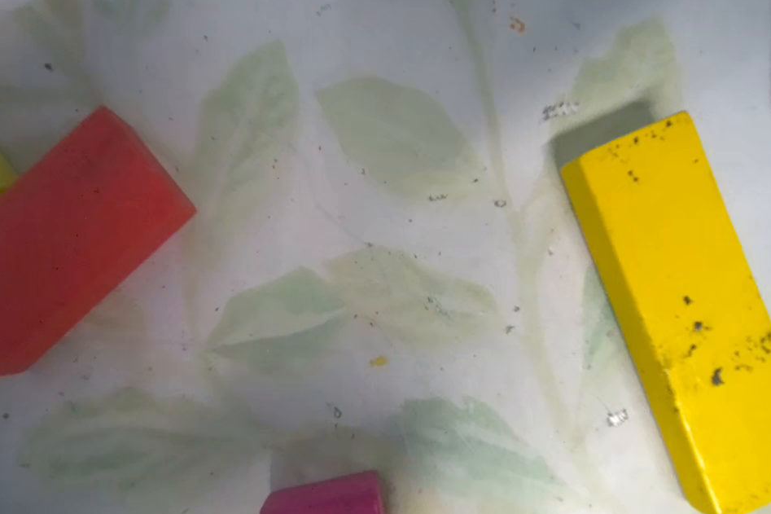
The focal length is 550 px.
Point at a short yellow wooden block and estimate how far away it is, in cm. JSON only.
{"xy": [676, 277], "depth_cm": 12.8}
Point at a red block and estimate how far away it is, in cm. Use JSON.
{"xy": [9, 284], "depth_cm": 12.3}
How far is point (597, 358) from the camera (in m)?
0.141
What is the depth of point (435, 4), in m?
0.142
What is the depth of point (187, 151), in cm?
13.9
